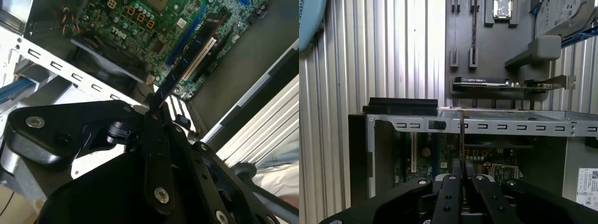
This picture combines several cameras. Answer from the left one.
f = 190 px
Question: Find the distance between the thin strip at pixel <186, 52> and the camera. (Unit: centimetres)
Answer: Roughly 14.4 centimetres.

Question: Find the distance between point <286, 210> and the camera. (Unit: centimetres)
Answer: Roughly 41.5 centimetres.

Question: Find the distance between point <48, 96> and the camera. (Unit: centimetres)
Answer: Roughly 28.5 centimetres.

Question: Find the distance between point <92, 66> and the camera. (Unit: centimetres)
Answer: Roughly 20.3 centimetres.

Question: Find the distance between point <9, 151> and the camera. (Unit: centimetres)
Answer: Roughly 6.7 centimetres.

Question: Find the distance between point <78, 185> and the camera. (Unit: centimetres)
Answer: Roughly 6.1 centimetres.

